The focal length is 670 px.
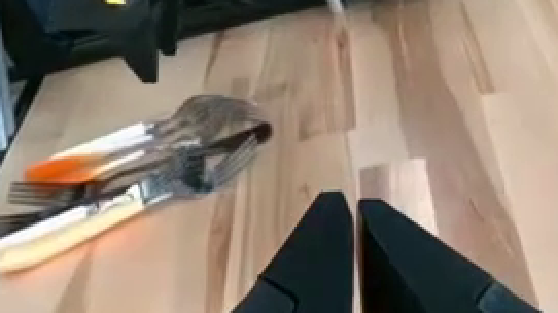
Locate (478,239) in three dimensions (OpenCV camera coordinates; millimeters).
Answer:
(114, 47, 379)

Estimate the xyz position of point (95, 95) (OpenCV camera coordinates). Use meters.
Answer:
(-0.169, -0.057, 0.623)

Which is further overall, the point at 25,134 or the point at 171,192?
the point at 25,134

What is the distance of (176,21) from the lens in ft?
1.656

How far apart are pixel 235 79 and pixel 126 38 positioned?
13.6cm

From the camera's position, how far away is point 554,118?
42.4 centimetres

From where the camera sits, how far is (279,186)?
462mm

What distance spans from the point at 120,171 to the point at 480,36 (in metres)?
0.296

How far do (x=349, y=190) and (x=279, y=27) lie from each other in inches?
8.80

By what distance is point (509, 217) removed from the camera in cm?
38.3

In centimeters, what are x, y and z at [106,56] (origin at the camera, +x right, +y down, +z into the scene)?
(-17.2, -10.0, 66.6)

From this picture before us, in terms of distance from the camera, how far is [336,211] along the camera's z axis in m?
0.098

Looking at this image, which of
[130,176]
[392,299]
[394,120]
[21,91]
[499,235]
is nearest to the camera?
[392,299]

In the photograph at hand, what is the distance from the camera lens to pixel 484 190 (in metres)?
0.402

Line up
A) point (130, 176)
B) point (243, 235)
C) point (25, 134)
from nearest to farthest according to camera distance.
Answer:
point (243, 235)
point (130, 176)
point (25, 134)

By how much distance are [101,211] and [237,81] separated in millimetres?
160

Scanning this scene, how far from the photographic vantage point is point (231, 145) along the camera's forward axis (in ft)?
1.638

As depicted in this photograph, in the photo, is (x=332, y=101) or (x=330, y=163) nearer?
(x=330, y=163)

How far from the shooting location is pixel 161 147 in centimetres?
51.5

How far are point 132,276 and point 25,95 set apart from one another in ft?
0.998

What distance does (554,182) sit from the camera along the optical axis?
0.389 meters

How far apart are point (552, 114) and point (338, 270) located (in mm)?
392

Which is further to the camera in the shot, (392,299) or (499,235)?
(499,235)
